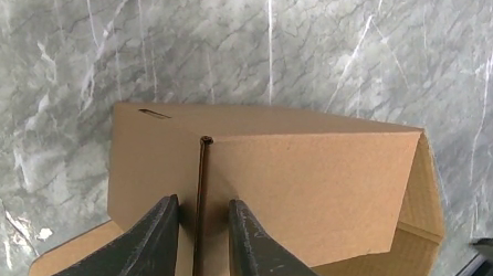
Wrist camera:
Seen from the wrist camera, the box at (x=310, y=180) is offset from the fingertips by 4.0 centimeters right.
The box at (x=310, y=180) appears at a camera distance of 16.5 centimeters.
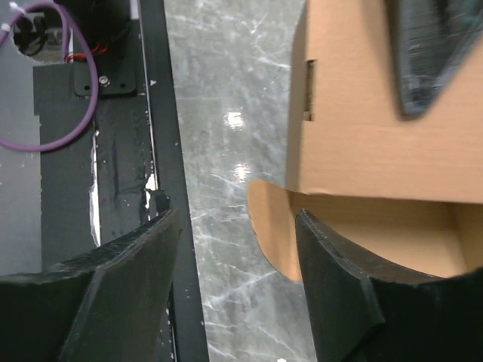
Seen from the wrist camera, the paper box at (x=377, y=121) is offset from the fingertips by 6.8 centimeters right.
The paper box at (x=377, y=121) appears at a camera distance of 14.2 centimeters.
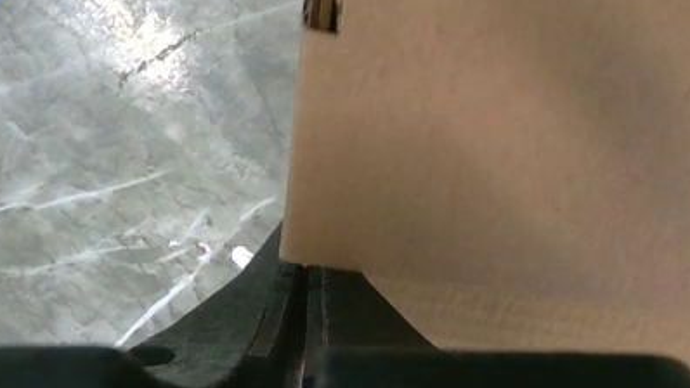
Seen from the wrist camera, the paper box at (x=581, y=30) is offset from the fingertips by 3.8 centimeters right.
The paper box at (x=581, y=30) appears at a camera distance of 8.9 centimeters.
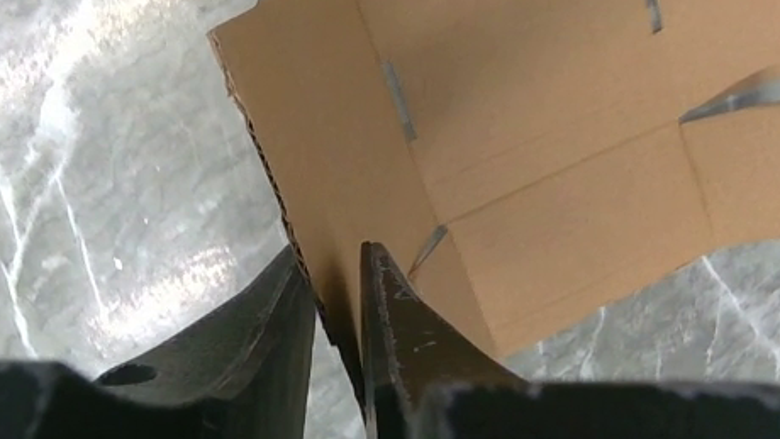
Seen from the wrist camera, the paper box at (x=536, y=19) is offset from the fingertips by 6.8 centimeters right.
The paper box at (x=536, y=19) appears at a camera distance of 24.3 centimeters.
